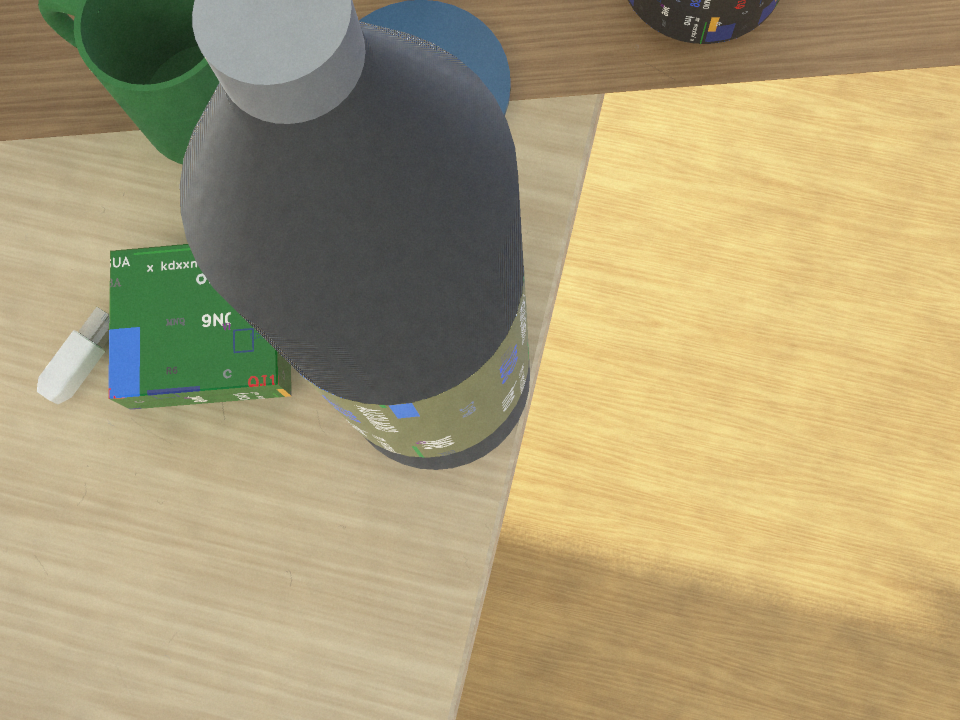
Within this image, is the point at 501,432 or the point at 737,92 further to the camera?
the point at 737,92

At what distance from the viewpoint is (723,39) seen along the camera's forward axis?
522 mm

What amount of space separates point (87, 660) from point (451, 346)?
28.5cm

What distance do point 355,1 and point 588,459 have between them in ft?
2.878

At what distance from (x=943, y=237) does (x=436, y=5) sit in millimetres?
1050

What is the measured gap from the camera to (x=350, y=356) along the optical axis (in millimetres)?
276

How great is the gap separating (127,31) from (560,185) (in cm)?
21.8

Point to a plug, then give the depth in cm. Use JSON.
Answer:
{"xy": [75, 359], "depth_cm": 49.7}

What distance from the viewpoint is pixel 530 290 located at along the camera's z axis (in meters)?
0.507

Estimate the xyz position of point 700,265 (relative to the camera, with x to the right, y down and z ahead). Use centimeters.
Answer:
(28.9, -12.4, 139.5)

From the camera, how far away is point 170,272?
19.30 inches

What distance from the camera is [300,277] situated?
0.812 ft

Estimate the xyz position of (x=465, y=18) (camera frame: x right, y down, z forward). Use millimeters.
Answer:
(-7, -173, 538)

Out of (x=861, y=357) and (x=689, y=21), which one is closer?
(x=689, y=21)

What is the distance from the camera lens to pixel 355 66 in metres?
0.207

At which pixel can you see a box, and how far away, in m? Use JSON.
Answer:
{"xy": [182, 337], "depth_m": 0.483}

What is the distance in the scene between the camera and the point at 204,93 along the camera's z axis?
47.0 centimetres

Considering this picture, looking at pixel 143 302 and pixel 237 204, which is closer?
pixel 237 204

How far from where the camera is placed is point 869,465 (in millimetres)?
1321
